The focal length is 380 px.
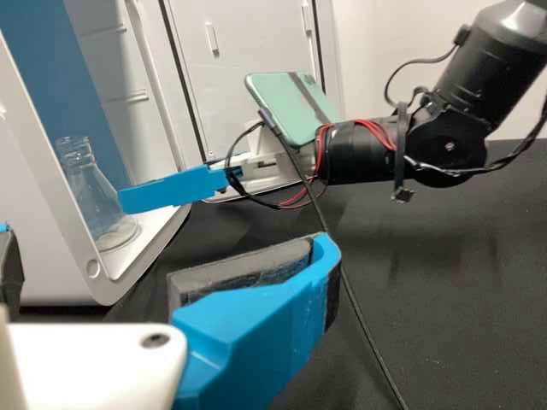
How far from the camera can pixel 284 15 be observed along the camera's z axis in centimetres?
55.7

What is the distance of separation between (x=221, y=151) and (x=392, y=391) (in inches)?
16.85

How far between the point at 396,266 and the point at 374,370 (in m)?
0.13

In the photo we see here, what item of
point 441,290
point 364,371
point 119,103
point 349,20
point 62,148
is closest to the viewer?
point 364,371

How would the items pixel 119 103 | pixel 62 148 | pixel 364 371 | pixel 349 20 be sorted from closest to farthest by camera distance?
pixel 364 371
pixel 62 148
pixel 119 103
pixel 349 20

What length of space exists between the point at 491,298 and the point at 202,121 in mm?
434

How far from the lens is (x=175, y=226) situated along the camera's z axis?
1.818ft

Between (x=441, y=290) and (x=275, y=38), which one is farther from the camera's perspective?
(x=275, y=38)

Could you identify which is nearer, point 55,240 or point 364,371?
point 364,371

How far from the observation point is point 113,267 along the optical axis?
44.0 cm

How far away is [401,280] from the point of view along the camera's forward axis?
0.38 metres

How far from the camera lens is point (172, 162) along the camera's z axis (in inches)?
22.96

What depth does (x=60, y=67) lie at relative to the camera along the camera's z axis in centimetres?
48.8

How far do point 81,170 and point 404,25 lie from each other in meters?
0.55

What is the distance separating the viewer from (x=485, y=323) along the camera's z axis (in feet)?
1.02

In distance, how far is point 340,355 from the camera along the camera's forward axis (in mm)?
308

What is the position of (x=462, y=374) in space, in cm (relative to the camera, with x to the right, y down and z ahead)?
(13.6, 11.9, 27.5)

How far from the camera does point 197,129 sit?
1.900 ft

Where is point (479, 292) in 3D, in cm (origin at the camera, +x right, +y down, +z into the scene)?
(18.4, 7.7, 34.4)

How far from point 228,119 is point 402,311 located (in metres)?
0.38

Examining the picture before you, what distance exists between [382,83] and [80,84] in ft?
1.62

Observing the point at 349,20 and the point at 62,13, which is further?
the point at 349,20

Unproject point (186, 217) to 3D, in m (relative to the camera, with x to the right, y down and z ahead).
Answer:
(-0.133, 0.017, 0.597)
